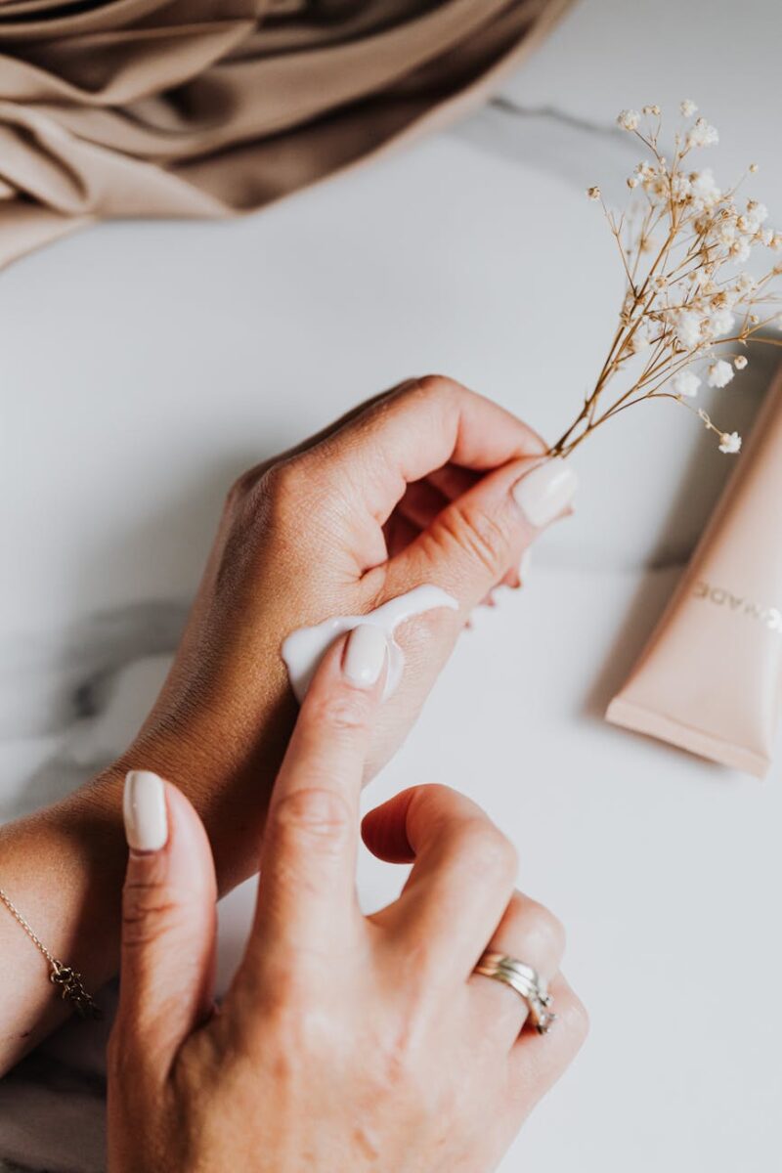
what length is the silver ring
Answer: 20 mm.
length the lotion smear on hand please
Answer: 41 mm.
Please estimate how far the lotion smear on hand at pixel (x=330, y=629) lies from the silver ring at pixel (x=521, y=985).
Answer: 89 mm.
